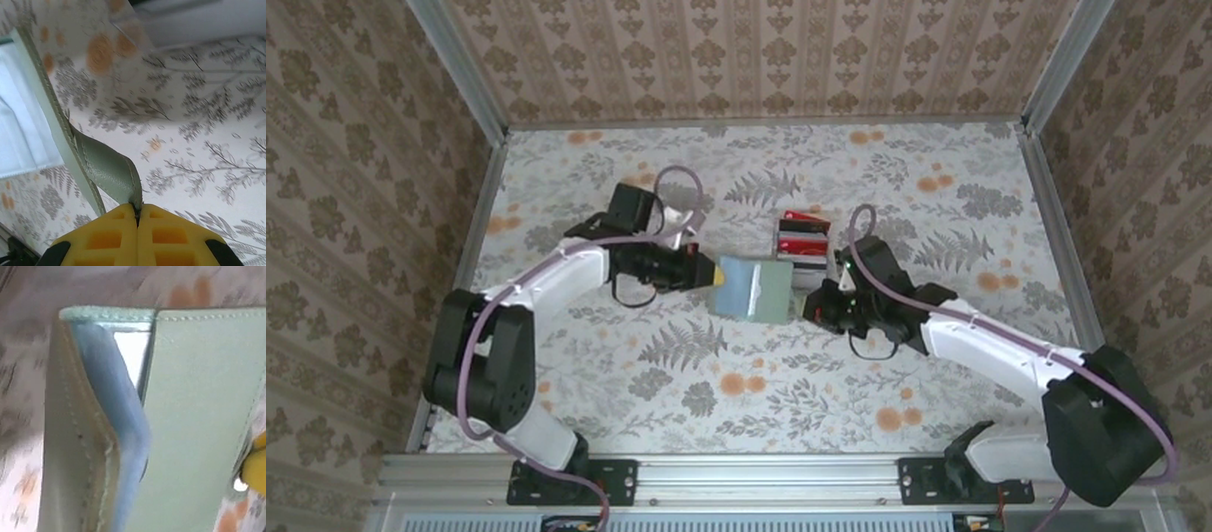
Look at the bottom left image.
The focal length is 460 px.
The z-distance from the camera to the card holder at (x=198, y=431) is 16.3 cm.
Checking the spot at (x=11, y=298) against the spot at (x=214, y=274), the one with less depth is the spot at (x=11, y=298).
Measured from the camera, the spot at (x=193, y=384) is 14.9 cm away.
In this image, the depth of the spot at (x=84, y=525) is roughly 7.5 cm.
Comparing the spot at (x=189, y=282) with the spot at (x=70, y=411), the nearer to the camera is the spot at (x=70, y=411).
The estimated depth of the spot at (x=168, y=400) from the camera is 14.5 cm.
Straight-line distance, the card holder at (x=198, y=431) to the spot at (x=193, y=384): 2.1 cm.
